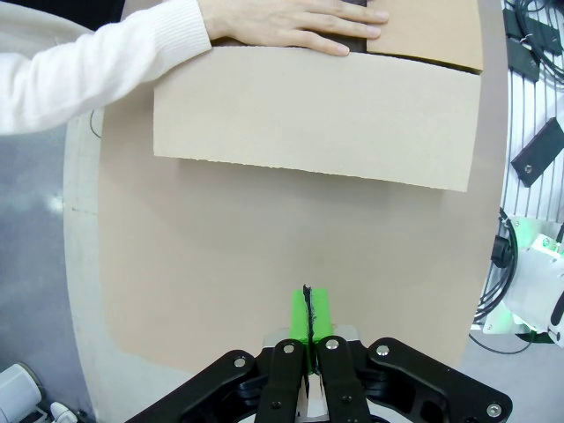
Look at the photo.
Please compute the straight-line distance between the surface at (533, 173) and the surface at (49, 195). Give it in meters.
2.158 m
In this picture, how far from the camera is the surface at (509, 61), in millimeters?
435 mm
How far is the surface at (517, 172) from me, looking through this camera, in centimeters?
46.8 cm
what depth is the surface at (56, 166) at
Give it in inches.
60.1 in
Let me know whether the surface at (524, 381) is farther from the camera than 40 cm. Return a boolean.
true
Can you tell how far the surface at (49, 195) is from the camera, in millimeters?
1567 mm
